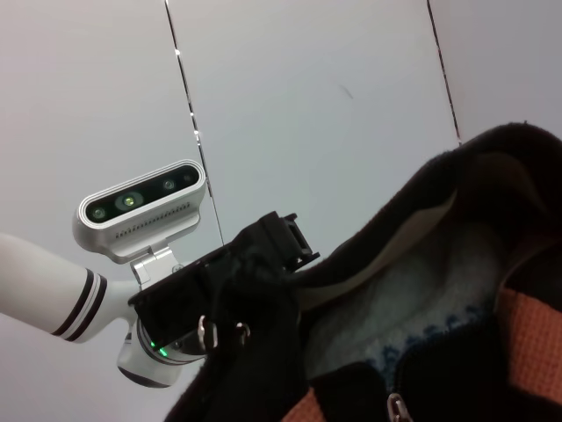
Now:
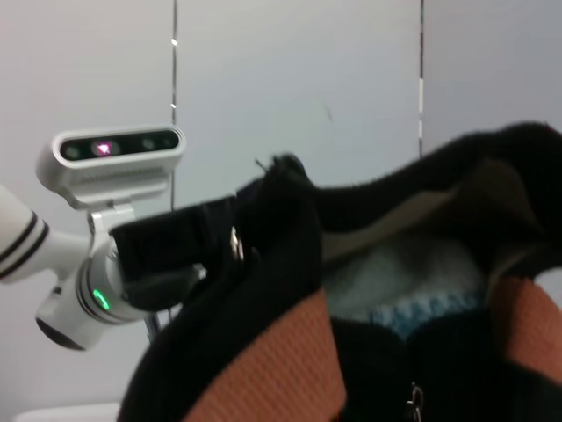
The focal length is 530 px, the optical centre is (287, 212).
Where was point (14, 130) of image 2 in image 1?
[58, 190]
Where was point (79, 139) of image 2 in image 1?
[101, 198]
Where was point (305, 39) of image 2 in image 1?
[308, 27]
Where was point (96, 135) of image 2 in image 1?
[116, 190]
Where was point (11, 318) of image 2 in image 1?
[99, 364]
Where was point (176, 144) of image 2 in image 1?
[197, 178]
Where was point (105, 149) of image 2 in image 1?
[129, 202]
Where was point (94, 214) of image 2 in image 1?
[136, 265]
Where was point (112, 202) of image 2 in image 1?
[151, 249]
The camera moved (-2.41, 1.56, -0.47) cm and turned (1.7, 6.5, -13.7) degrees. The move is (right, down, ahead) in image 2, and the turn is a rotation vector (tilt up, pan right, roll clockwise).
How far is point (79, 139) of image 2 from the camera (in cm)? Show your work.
Same point in image 1: (101, 198)
Lens distortion: small
With the camera's turn undone = (101, 198) rotated by (-1.7, -6.5, 13.7) degrees = (39, 160)
Disparity in x = 39 - 79 = -40 px
Pixels from centre = 39 - 287 = -248 px
Depth = (focal length · move right - pixels from centre · move ahead) / disparity = (530 · (-2.41) - (-248) · (-0.47)) / (-40) = (-1277.3 - 116.56) / (-40) = -1393.86 / (-40) = 34.8 cm
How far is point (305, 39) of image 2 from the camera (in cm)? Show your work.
Same point in image 1: (308, 27)
Lens distortion: small
With the camera's turn undone = (308, 27) rotated by (-1.7, -6.5, 13.7) degrees = (289, 48)
Disparity in x = 289 - 305 = -16 px
Pixels from centre = 289 - 287 = 2 px
Depth = (focal length · move right - pixels from centre · move ahead) / disparity = (530 · (-2.41) - 2 · (-0.47)) / (-16) = (-1277.3 - (-0.94)) / (-16) = -1276.36 / (-16) = 79.8 cm
